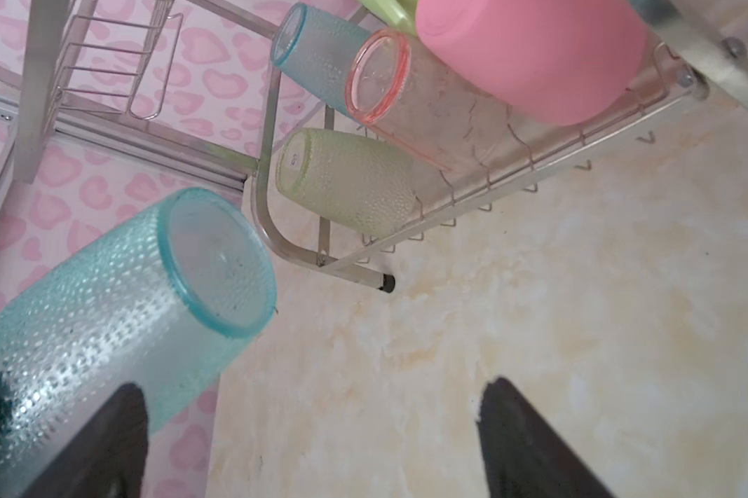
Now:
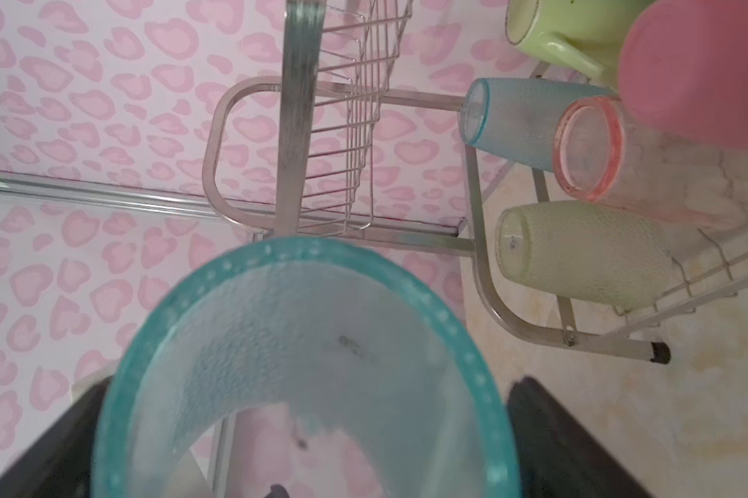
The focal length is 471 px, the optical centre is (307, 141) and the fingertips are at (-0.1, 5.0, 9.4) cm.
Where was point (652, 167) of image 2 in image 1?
[422, 102]
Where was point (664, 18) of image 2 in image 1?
out of view
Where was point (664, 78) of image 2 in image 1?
[454, 3]
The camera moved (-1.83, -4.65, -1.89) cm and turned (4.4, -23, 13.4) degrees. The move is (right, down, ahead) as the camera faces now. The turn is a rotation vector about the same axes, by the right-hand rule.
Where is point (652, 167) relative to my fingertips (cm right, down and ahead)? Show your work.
Same point in image 1: (422, 102)
Lens distortion: small
Corrected for the turn = (422, 102) rotated by (-4.4, 23, -13.4) degrees = (643, 78)
Shift in y = 78 - 167 = -89 px
Pixels from centre = 78 - 141 = -63 px
Depth = (focal length * move down - pixels from centre * move ahead) / shift = (471 * (-4.65) - (-63) * (-1.89)) / (-89) = (-2190.15 - 119.07) / (-89) = -2309.22 / (-89) = 25.9 cm
Right of the camera = (x - centre x) * depth / focal length = (652 - 307) * 25.9 / 471 = 19.0 cm
Down from the camera = (y - centre y) * depth / focal length = (167 - 141) * 25.9 / 471 = 1.4 cm
Offset = (right, down, depth) - fingertips = (19.0, 1.4, 25.9) - (-0.1, 5.0, 9.4) = (19.1, -3.6, 16.5) cm
Would closing now pinch that exact spot? no
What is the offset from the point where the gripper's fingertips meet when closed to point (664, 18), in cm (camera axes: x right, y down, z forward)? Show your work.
Same point in image 1: out of view, so can't triangulate
Depth: about 22.0 cm
Right of the camera: about 16.7 cm
Down from the camera: about -5.4 cm
Offset = (right, down, depth) - fingertips = (16.7, -5.4, 22.0) - (-0.1, 5.0, 9.4) = (16.8, -10.4, 12.6) cm
Would closing now pinch that exact spot? no
